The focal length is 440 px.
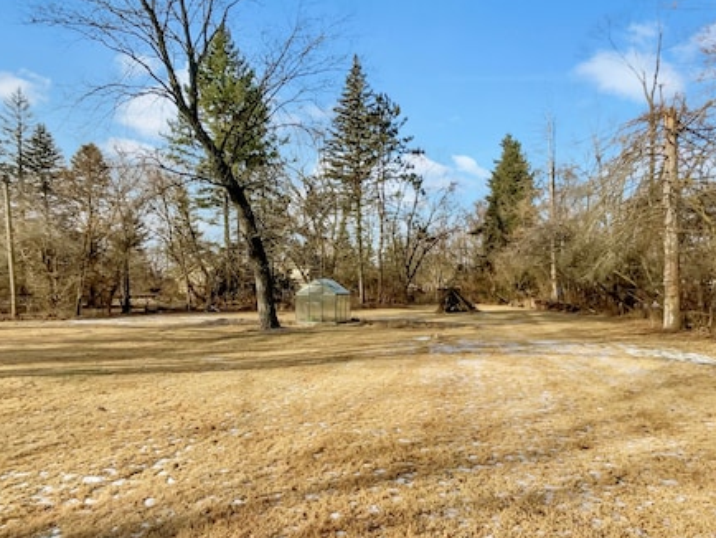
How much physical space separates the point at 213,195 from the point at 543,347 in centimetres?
1900

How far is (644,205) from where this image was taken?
1007 centimetres

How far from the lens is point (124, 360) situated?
8003 mm

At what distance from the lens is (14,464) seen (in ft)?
10.9

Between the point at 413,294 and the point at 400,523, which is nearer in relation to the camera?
the point at 400,523

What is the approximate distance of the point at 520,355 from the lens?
783 cm

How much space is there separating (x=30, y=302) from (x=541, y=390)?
25.3 meters

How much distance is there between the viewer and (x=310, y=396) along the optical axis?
17.2ft

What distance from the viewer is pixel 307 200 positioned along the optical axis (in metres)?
24.2

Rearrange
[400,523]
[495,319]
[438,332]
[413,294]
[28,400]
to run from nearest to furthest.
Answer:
[400,523] < [28,400] < [438,332] < [495,319] < [413,294]

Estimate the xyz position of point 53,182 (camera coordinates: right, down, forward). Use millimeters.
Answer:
(-15941, -4498, 23144)

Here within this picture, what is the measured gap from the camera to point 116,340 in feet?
36.1

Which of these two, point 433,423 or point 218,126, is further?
point 218,126

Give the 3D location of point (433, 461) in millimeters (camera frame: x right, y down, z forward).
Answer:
(573, 1469, 3254)

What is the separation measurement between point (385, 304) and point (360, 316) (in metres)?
6.90

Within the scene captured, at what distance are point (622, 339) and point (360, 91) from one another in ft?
71.0

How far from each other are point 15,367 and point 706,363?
11158 millimetres

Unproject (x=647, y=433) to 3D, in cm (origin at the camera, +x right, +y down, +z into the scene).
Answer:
(259, 147, 382)

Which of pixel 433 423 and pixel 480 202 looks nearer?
pixel 433 423

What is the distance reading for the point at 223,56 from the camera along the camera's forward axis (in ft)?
71.9

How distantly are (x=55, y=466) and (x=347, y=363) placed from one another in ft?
15.3

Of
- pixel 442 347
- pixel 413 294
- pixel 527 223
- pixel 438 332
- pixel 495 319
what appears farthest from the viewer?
pixel 413 294

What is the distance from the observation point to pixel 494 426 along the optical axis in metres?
4.03
